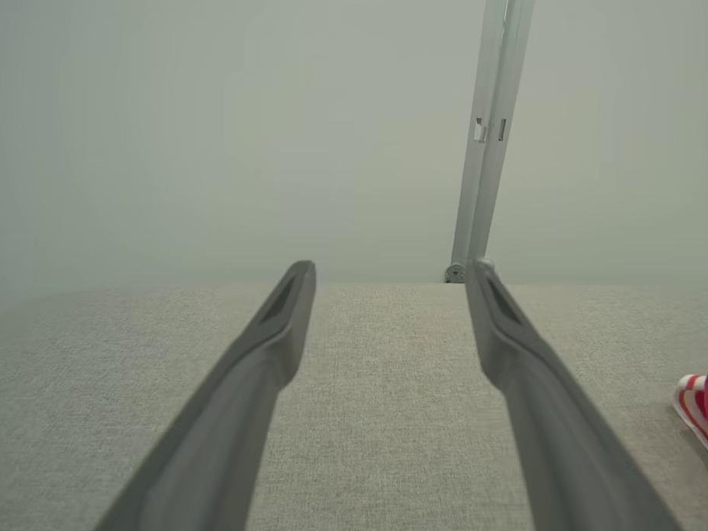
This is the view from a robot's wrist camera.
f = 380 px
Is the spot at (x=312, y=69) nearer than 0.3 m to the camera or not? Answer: no
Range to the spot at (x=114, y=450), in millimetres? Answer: about 220 mm
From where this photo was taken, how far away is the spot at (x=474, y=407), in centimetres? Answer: about 24.0 cm
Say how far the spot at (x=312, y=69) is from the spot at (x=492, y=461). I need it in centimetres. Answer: about 54.1 cm
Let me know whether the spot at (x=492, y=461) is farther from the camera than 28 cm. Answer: no
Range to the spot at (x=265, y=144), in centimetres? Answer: about 59.8 cm
